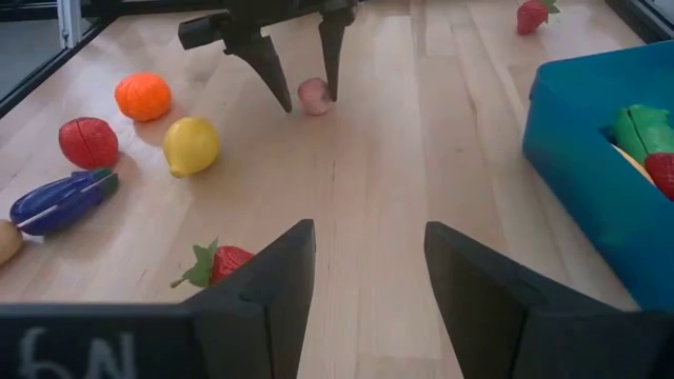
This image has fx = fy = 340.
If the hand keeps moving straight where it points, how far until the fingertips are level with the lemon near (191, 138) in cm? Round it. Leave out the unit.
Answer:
18
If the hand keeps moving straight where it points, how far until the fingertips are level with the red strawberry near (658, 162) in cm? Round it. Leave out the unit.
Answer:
11
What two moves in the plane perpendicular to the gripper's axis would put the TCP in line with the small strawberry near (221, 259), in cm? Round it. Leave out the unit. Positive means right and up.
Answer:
[-8, -6]
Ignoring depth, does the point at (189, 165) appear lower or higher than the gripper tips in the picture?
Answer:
higher
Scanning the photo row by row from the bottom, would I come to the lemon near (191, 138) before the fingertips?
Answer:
no
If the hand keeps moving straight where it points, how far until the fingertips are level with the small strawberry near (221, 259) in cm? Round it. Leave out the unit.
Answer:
9
